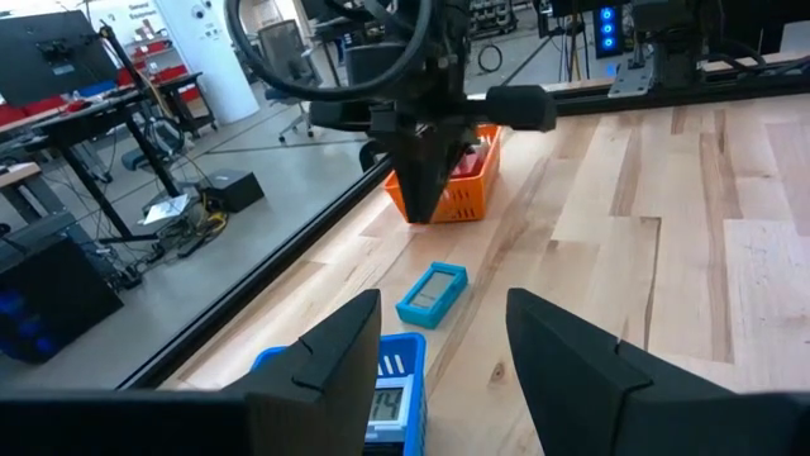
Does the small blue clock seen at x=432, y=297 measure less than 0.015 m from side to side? No.
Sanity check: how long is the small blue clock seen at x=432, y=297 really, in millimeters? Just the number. 65
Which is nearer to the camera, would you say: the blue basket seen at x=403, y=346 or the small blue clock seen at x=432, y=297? blue basket
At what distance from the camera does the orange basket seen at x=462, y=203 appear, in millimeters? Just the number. 436
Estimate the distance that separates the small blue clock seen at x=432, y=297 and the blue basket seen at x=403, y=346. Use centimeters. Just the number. 9.7
